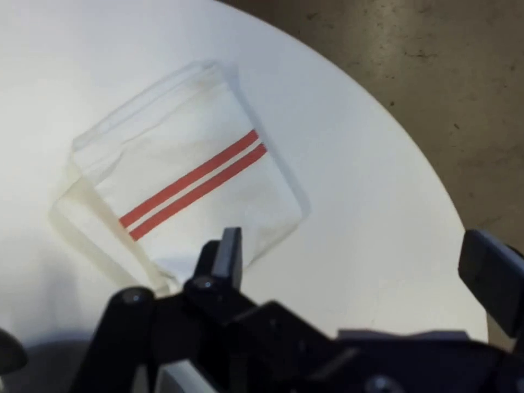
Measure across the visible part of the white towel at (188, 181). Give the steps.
Actual size ≈ 19.2 cm
Edge pixels: (78, 247), (260, 139)
Size in the image = √((260 − 78)² + (247 − 139)²) = 212 px
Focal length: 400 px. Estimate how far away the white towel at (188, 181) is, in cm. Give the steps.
Distance = focal length × actual size ÷ size in the image = 400 × 19.2 ÷ 212 = 36.2 cm
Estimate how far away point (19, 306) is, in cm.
36.1
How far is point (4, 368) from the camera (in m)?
0.27
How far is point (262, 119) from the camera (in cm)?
37.0
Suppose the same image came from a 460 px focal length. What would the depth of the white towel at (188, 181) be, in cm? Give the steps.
Distance = focal length × actual size ÷ size in the image = 460 × 19.2 ÷ 212 = 41.7 cm
